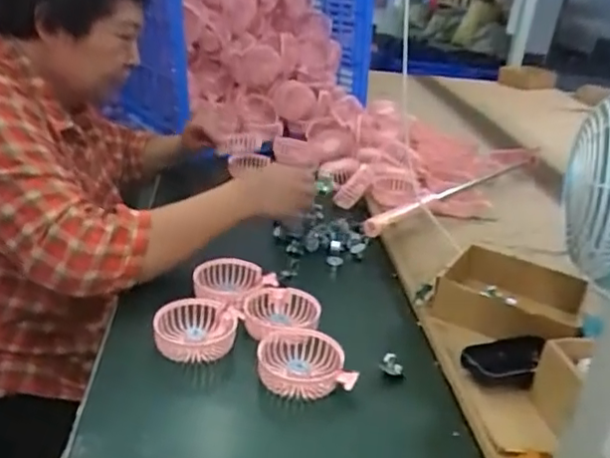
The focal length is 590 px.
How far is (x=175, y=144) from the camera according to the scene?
3.590 feet

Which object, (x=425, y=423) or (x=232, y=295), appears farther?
(x=232, y=295)

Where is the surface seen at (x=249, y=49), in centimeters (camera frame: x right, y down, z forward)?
(-11.9, -38.5, 126.7)

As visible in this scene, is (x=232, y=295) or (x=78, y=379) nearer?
(x=232, y=295)

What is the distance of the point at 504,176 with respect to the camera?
1140mm

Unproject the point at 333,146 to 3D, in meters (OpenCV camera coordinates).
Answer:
(0.061, -0.173, 1.254)

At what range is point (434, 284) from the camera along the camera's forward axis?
0.734 metres

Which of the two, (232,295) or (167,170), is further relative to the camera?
(167,170)

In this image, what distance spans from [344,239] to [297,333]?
0.267 meters

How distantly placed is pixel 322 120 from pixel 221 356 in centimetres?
71.4

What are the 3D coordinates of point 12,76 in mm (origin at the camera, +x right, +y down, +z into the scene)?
(-389, -203, 788)

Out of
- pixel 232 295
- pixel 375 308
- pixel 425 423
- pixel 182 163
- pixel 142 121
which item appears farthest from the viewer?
pixel 142 121

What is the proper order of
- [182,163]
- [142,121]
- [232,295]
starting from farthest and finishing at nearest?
1. [142,121]
2. [182,163]
3. [232,295]

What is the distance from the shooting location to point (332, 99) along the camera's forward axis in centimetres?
133.3

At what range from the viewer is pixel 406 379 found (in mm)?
649

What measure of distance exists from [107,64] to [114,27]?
79 millimetres

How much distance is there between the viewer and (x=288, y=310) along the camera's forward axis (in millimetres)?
744

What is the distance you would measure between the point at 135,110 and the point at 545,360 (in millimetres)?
1049

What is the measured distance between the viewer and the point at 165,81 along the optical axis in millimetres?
1239

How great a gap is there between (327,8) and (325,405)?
1.097 m

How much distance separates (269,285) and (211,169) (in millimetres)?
388

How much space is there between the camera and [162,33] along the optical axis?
1.167 metres

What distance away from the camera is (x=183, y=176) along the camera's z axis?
110.0 centimetres
